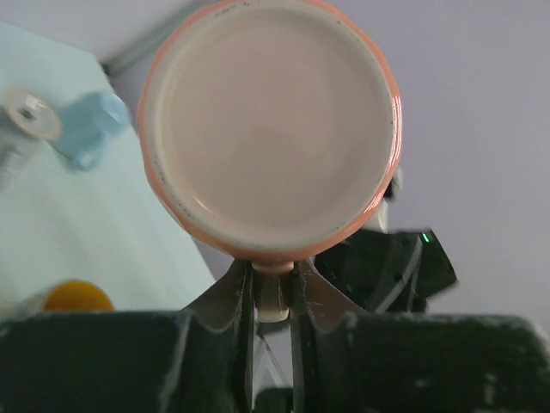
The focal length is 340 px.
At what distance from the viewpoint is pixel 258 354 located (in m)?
0.820

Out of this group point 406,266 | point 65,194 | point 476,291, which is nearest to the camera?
point 406,266

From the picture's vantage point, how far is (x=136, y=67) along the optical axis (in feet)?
2.623

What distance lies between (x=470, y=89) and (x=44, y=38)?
83.6 centimetres

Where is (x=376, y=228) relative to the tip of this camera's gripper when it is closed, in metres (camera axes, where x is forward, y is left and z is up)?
(0.165, -0.095, 0.000)

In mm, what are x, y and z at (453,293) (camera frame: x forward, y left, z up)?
(786, -414, -199)

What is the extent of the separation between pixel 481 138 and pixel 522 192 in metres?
0.147

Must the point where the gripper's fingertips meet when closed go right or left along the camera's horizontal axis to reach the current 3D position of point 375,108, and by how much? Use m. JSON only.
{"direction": "right", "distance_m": 0.031}

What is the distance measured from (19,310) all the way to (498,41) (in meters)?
0.899

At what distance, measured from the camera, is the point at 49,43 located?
0.618 m

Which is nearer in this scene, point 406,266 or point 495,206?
point 406,266

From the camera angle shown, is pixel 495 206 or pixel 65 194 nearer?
pixel 65 194

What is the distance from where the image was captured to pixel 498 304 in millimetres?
772

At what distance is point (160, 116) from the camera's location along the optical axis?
98 mm

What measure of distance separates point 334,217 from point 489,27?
0.781 m

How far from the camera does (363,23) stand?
0.692 metres

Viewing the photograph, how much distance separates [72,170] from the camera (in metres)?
0.538

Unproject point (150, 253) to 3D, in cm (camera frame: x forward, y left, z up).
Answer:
(62.5, 23.7, -8.2)

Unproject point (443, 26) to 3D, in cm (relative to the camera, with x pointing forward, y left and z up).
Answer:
(67.3, -33.6, 37.0)

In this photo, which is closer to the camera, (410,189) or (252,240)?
(252,240)

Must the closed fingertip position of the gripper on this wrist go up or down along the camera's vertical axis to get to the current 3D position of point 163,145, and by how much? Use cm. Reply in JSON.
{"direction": "up", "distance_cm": 3.6}

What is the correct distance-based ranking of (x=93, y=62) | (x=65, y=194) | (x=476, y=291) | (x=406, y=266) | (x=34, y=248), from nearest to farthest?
1. (x=406, y=266)
2. (x=34, y=248)
3. (x=65, y=194)
4. (x=93, y=62)
5. (x=476, y=291)

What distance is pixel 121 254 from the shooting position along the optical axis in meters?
0.558

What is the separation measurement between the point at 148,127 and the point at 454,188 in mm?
766

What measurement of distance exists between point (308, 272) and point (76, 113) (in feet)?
1.759

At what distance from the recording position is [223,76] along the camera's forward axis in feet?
0.326

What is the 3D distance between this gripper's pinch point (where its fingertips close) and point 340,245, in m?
0.183
